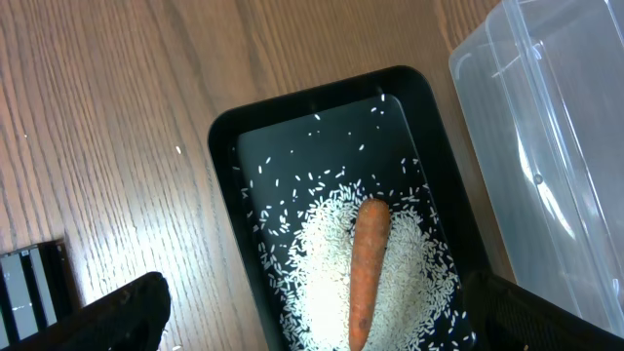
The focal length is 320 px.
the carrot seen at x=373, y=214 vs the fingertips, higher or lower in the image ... Higher
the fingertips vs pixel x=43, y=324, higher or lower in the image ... Higher
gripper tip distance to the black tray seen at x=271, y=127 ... 204 mm
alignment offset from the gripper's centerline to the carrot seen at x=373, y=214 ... Right by 49 mm; down by 71 mm
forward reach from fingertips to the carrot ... 149 mm
